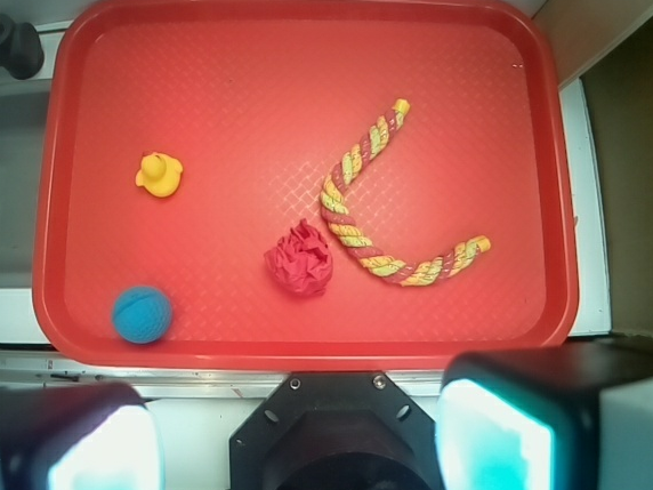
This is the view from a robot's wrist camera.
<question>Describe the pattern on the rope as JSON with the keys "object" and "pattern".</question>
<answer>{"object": "rope", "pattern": "twisted red and yellow stripes"}</answer>
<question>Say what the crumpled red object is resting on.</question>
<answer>The crumpled red object is resting on the red tray.</answer>
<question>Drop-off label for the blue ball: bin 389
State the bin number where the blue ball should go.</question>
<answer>Bin 389</answer>
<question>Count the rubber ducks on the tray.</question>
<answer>One duck</answer>
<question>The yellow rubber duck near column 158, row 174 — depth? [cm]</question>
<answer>About 26.7 centimeters.</answer>
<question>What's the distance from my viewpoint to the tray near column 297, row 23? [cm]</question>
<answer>About 30.6 centimeters.</answer>
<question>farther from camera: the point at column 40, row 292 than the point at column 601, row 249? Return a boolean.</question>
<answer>False</answer>
